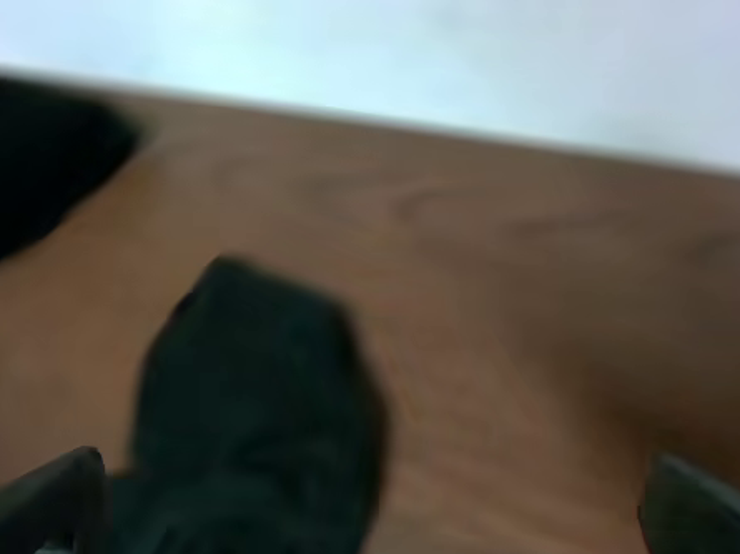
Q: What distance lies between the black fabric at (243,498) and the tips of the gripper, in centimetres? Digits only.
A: 30.2
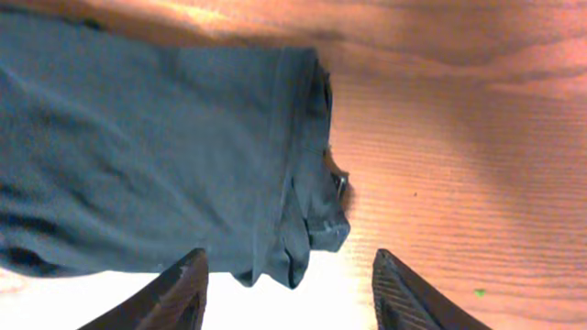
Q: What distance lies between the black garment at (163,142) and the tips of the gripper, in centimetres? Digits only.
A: 11.3
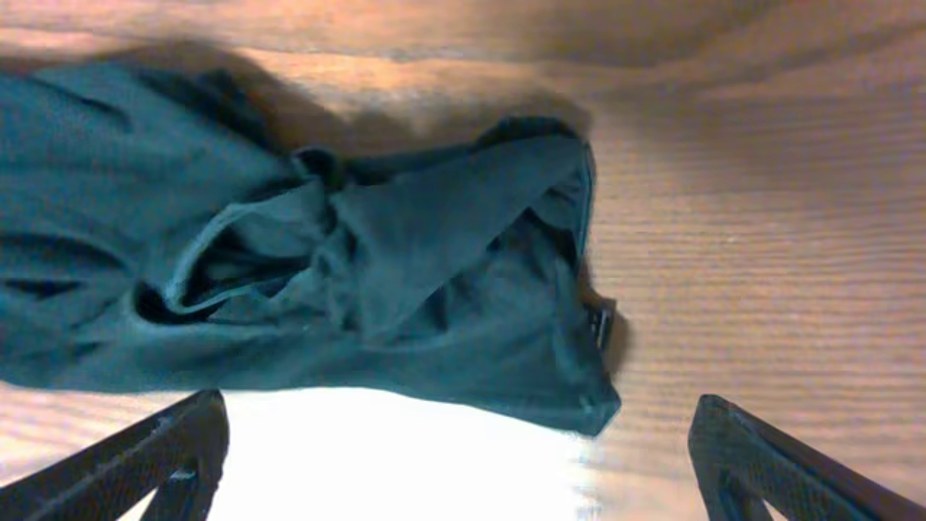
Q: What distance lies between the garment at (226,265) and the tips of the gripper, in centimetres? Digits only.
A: 15.4
